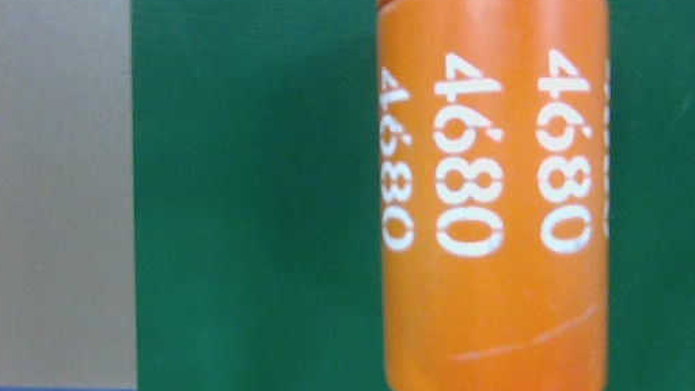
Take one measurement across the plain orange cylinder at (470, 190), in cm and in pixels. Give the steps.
Actual size ≈ 4.3 cm
Opposite edges: (380, 190), (607, 190)
Apparent size = 607 - 380 = 227 px
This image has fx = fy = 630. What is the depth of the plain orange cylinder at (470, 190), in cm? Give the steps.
Distance from the camera = focal length * actual size / apparent size = 630 * 4.3 / 227 = 11.9 cm
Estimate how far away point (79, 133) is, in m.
0.213
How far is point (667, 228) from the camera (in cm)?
15.2
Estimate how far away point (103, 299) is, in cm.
21.8
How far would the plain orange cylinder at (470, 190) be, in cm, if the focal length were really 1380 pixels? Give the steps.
Distance from the camera = focal length * actual size / apparent size = 1380 * 4.3 / 227 = 26.1 cm
